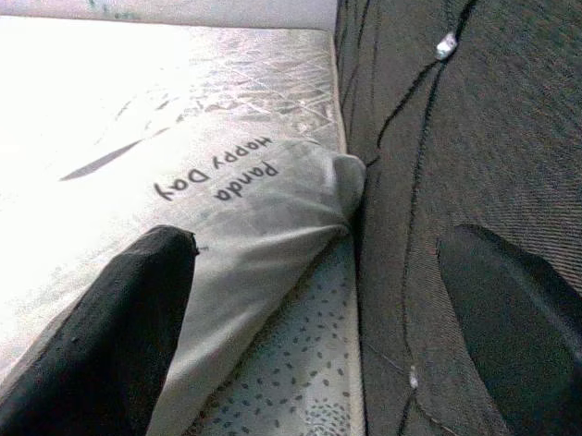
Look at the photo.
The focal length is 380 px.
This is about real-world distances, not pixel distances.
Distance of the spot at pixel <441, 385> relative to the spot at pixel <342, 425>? That's roughly 8.7 inches.
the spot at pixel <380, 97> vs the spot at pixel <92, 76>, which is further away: The spot at pixel <92, 76>.
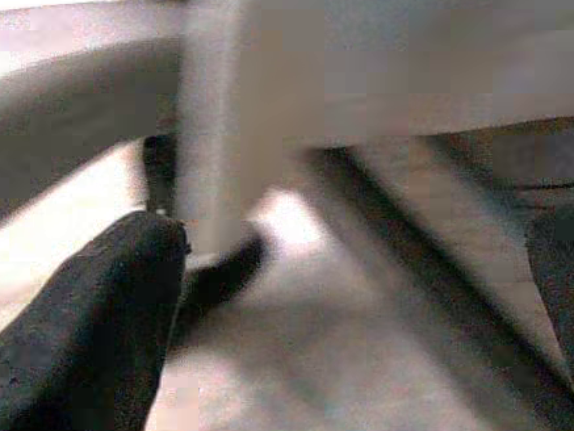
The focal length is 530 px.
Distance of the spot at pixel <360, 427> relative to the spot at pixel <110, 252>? That's roughly 20.8 inches.
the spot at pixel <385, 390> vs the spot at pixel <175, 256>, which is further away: The spot at pixel <385, 390>.
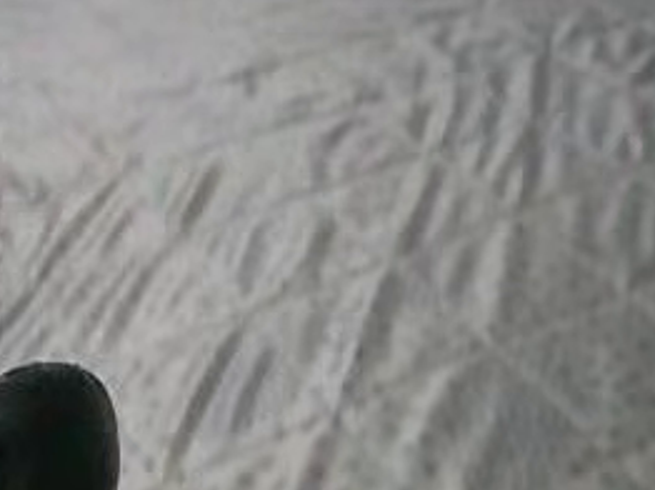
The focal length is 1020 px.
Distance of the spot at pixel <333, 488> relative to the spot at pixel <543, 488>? That's roughly 4.0 inches.
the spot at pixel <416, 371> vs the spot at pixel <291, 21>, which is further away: The spot at pixel <291, 21>.
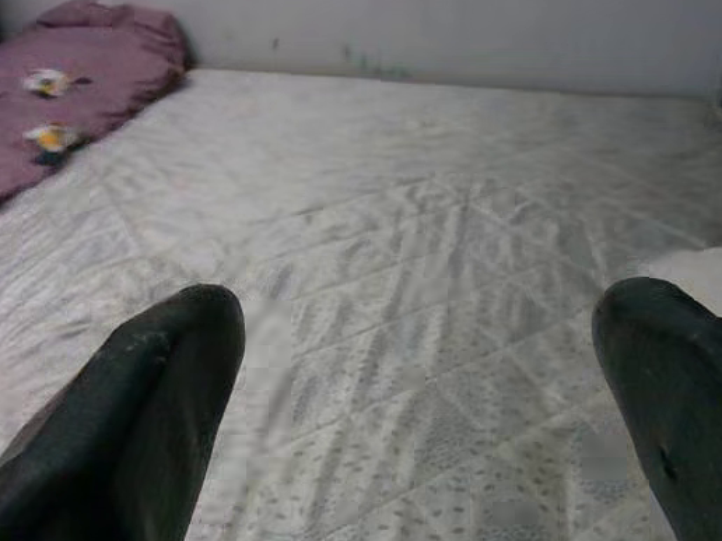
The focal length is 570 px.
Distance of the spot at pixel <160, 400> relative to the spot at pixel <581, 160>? That's roughly 39.9 inches.
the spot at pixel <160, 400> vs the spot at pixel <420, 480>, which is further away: The spot at pixel <420, 480>.
